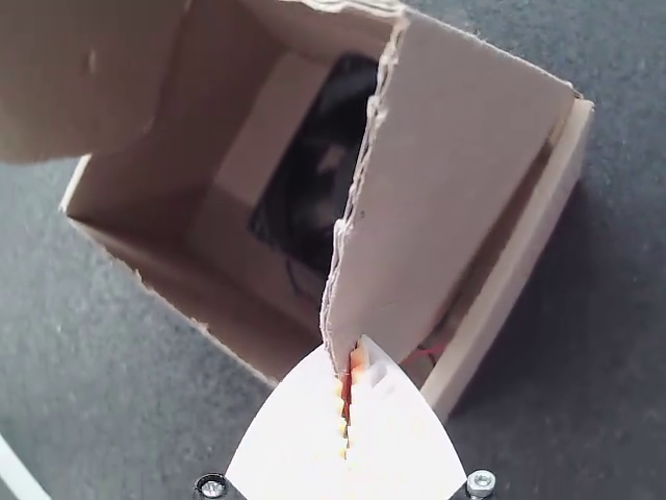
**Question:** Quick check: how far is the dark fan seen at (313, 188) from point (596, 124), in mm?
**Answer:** It comes to 136 mm.

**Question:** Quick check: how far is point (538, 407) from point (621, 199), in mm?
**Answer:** It comes to 100 mm.

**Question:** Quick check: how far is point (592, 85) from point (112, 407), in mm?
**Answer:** It comes to 316 mm.

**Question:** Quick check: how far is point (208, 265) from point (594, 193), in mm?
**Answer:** It comes to 193 mm.

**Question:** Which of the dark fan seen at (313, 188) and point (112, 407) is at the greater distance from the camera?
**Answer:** Point (112, 407) is further away.

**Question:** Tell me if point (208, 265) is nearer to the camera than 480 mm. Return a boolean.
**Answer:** True

